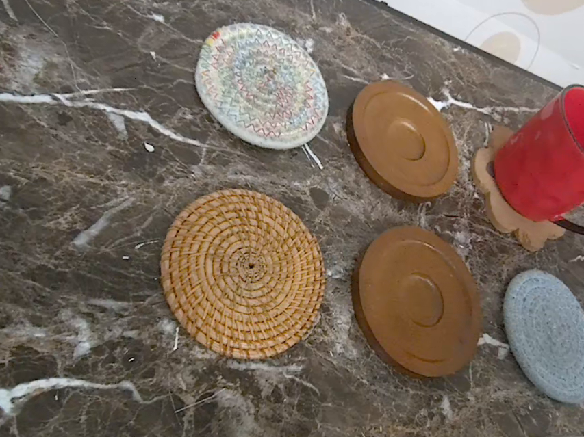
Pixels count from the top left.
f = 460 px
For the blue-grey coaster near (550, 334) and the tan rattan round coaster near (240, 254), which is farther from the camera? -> The farther one is the blue-grey coaster.
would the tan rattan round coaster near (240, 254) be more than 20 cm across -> Nope.
